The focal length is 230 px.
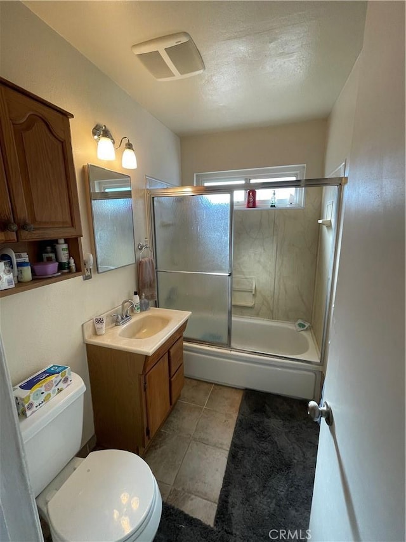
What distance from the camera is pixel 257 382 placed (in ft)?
7.02

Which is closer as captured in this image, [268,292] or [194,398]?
[194,398]

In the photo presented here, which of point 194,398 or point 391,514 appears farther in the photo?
point 194,398

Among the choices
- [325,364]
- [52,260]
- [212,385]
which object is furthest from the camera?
[212,385]

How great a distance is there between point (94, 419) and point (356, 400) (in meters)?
1.72

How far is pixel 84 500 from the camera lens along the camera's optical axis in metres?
0.95

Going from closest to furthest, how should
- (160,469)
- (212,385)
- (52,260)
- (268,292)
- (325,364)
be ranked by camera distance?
(52,260) < (160,469) < (325,364) < (212,385) < (268,292)

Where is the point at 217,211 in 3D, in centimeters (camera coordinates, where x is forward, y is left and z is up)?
(216, -14, 57)

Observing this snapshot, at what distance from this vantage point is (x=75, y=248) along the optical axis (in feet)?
4.03

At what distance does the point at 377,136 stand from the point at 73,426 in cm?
166

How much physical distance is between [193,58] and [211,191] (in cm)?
91

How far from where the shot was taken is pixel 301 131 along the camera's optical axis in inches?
93.5

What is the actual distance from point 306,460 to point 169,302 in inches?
68.4

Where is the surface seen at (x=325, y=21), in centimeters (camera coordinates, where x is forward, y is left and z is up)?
(117, -63, 129)

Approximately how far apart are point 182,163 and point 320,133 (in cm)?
154

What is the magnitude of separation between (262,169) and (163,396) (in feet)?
8.18

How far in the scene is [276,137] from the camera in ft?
8.05

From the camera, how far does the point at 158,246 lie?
2367mm

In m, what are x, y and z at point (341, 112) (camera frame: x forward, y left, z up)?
(1.77, -1.08, 1.23)

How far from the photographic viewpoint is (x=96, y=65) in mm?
1468

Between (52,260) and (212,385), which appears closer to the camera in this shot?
(52,260)

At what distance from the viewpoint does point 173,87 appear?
5.59ft

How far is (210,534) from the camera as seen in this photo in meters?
1.17
